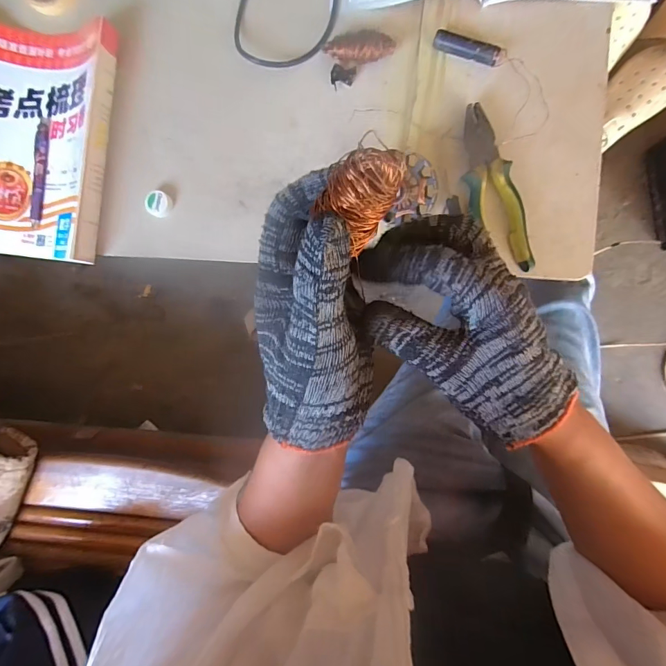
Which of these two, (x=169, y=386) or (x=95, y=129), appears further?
(x=169, y=386)

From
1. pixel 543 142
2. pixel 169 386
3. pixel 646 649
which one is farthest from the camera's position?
pixel 169 386

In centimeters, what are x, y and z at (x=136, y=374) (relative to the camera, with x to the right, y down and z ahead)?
(-50.7, 10.6, 101.5)

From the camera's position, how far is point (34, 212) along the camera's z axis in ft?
1.697

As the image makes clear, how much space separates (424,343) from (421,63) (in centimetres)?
41.4

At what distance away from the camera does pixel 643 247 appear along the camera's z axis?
2.699 ft

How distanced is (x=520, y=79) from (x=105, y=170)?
1.675ft

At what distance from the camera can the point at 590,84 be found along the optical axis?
435 mm

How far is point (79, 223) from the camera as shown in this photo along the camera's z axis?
1.584 feet

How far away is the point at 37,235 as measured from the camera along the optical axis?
527mm

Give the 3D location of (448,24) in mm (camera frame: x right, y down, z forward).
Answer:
(136, -360, 459)

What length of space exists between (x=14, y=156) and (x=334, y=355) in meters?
0.594

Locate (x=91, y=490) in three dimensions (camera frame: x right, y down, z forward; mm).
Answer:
(-404, 263, 657)

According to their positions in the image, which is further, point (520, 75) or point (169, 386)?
point (169, 386)

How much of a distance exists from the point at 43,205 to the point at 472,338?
577 millimetres

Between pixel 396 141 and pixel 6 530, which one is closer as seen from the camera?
pixel 396 141

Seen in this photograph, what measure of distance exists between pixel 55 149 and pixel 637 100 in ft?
3.052

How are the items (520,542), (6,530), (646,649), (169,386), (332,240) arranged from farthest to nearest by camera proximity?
(169,386) → (6,530) → (520,542) → (646,649) → (332,240)

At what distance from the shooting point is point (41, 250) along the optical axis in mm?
523

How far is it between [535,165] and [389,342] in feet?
1.174

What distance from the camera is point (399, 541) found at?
0.807ft

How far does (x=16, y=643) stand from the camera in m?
0.513

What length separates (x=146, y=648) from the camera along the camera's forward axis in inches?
9.79
